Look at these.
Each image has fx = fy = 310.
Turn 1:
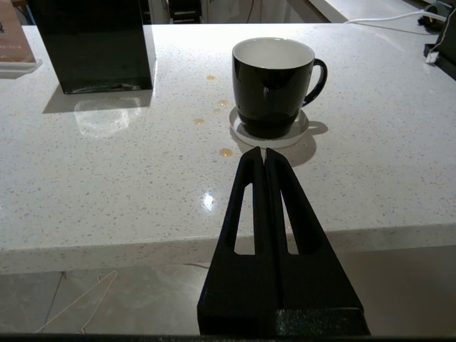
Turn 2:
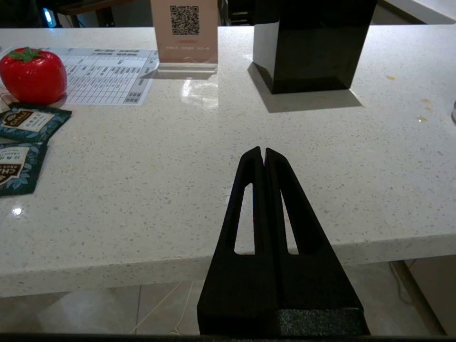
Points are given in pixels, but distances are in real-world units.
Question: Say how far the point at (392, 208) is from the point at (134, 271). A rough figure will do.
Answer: 26 centimeters.

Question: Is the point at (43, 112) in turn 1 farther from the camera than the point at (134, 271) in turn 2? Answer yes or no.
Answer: Yes.

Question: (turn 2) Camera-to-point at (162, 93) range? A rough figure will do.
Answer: 49 centimeters.

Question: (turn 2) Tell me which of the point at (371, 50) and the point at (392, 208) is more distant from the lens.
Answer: The point at (371, 50).

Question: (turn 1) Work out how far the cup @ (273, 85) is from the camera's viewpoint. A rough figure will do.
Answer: 33 centimeters.

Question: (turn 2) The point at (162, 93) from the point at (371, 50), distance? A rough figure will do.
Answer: 45 centimeters.

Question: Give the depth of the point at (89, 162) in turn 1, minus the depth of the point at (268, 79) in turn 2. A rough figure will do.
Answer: -14 centimeters.

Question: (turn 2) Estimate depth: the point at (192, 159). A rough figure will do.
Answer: 37 centimeters.

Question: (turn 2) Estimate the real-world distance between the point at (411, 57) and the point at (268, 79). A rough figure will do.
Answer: 34 centimeters.

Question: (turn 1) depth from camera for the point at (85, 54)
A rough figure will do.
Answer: 44 centimeters.

